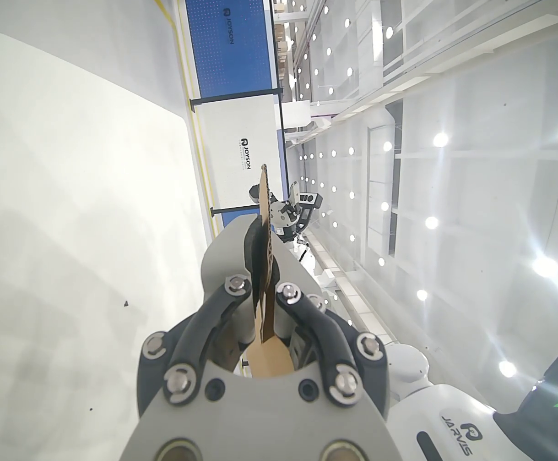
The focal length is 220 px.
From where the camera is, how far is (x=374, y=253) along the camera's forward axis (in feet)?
21.241

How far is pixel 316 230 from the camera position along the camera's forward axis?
891.5cm

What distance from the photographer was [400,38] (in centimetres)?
419.8

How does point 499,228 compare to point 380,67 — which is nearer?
point 499,228

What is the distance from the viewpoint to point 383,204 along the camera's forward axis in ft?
19.003

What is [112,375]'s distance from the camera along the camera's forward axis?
0.225 meters

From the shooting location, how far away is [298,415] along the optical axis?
2.03 inches

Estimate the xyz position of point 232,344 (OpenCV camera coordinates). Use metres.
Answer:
(-0.019, 0.046, 0.085)

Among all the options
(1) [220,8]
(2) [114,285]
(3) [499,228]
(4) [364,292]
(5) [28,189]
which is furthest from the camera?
(4) [364,292]

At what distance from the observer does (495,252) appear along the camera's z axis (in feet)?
11.539

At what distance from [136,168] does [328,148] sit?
8214 mm

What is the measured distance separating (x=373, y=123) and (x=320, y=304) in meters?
6.689

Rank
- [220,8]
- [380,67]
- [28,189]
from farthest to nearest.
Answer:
[380,67] → [220,8] → [28,189]

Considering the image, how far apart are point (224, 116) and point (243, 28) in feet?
3.290

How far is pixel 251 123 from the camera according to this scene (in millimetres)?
2823

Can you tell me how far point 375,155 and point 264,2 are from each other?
4.431 m

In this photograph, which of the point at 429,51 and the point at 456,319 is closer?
the point at 429,51

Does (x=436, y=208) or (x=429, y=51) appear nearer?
(x=429, y=51)

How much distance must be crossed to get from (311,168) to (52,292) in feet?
28.718

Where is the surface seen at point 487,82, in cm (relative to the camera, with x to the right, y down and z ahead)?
(324.3, -229.4, 330.5)

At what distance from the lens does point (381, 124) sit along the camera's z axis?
214.88 inches

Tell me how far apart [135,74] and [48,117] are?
1.791 metres

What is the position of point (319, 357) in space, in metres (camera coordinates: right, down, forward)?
(0.013, 0.040, 0.067)
